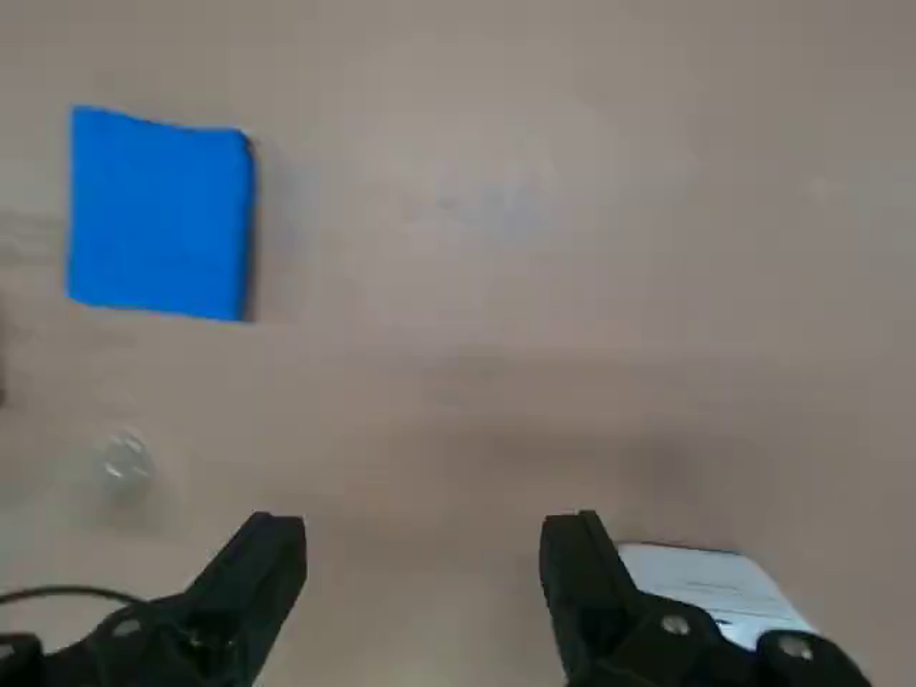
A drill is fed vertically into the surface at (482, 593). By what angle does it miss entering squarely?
about 0 degrees

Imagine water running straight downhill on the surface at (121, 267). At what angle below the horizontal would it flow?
about 4 degrees

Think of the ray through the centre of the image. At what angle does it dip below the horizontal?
about 80 degrees

